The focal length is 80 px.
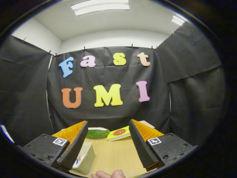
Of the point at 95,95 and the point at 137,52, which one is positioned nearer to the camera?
the point at 95,95

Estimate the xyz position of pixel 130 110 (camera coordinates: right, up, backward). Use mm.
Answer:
(153, -293, -948)

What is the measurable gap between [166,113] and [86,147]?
1102 millimetres

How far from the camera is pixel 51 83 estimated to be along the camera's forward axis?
2.814 ft

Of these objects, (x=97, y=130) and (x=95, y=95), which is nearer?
(x=97, y=130)

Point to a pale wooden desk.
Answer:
[116,155]

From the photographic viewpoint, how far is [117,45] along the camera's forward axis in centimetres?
123.8

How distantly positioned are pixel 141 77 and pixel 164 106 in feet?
1.873

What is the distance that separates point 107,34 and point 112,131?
200.0cm

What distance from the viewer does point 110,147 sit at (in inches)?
18.90

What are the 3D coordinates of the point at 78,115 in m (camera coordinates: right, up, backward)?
(-0.494, -0.385, -0.863)

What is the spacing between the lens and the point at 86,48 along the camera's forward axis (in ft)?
3.616

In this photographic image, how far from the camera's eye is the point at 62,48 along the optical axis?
4.160ft

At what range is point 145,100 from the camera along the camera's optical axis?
99.1 centimetres

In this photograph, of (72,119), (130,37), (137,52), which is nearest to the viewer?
(72,119)

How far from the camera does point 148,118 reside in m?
0.964

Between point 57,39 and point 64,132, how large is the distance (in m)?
2.344

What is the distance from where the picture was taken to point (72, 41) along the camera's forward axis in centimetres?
131.4
